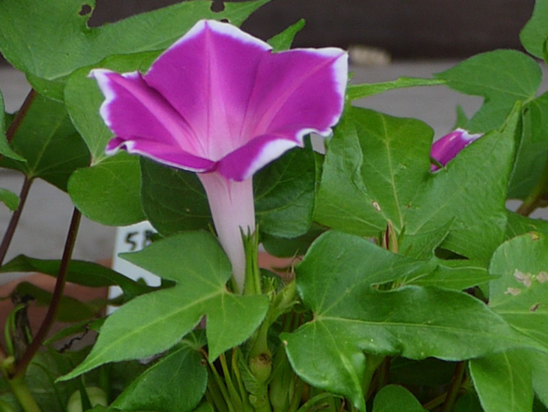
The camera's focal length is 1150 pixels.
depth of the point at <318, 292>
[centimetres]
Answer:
33.8
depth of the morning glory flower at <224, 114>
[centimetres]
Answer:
34.5
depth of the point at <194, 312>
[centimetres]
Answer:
32.3
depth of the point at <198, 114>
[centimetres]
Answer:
34.4
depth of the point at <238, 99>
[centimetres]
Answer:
34.4
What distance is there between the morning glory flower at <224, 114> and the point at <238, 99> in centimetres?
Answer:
0.6
